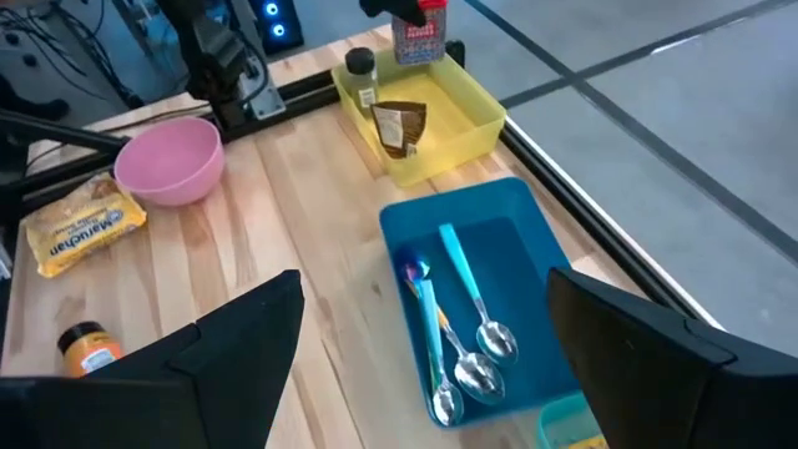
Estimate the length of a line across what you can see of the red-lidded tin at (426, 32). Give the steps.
Real size: about 6.4 cm
Edge pixels: (393, 32), (444, 32)
Apparent size = 444 - 393 = 51 px
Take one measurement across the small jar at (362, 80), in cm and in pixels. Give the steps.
Real size: about 10.7 cm
Edge pixels: (358, 47), (367, 116)
Apparent size = sqrt((367 - 358)^2 + (116 - 47)^2) = 70 px
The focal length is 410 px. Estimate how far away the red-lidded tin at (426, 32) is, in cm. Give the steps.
Distance = focal length * real size / apparent size = 410 * 6.4 / 51 = 51.5 cm
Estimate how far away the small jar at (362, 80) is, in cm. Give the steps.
Distance = focal length * real size / apparent size = 410 * 10.7 / 70 = 62.7 cm
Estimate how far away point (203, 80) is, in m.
0.592
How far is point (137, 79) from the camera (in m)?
2.216
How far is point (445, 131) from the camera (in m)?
0.656
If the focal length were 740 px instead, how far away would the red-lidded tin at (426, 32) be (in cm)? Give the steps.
Distance = focal length * real size / apparent size = 740 * 6.4 / 51 = 92.9 cm
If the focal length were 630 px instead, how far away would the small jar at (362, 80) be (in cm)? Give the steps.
Distance = focal length * real size / apparent size = 630 * 10.7 / 70 = 96.3 cm
